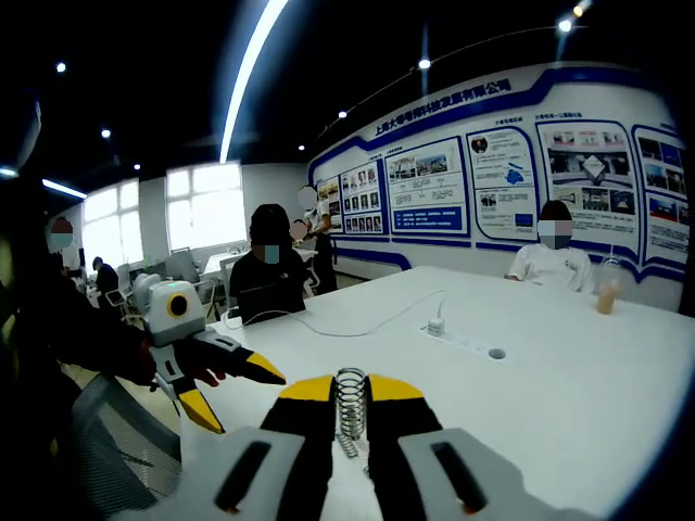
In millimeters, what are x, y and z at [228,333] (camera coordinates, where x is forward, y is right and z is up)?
(613, -380, -202)

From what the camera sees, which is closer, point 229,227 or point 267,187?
point 229,227

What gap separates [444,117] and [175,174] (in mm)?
4738

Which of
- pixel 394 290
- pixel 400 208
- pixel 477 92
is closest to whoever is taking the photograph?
pixel 394 290

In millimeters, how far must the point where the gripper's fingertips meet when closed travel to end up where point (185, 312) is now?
206

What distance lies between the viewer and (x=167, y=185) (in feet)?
10.565

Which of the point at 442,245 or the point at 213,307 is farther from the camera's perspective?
the point at 442,245

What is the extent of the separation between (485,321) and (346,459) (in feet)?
1.635

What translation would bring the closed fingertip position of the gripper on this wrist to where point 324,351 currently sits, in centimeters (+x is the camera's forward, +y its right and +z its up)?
(38.1, -6.8, -13.1)

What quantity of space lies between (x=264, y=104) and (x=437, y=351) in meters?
3.545

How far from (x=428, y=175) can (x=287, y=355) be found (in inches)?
97.07

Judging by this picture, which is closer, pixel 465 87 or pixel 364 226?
pixel 465 87

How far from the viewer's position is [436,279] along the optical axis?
989mm

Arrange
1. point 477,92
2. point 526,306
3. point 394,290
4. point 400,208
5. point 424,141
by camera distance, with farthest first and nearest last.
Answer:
point 400,208
point 424,141
point 477,92
point 394,290
point 526,306

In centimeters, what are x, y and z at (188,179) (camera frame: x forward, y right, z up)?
(346.8, -327.2, 178.2)

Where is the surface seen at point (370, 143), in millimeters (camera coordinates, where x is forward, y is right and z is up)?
(2997, 282, 1832)

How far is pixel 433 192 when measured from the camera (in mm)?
2348

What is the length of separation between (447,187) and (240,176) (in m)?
4.021

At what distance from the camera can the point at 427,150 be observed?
2260 millimetres

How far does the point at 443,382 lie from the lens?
0.350 m

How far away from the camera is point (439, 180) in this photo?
7.374ft

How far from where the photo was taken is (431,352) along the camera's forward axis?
45.2cm

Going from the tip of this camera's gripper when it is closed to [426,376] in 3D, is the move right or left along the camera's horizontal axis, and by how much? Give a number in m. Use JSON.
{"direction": "right", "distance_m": 0.135}

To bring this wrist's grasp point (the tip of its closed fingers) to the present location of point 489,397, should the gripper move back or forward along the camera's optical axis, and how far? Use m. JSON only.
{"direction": "forward", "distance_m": 0.157}

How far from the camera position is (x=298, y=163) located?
4.855m

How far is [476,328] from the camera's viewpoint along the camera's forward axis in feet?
1.692

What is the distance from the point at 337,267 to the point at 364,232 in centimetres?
126.2
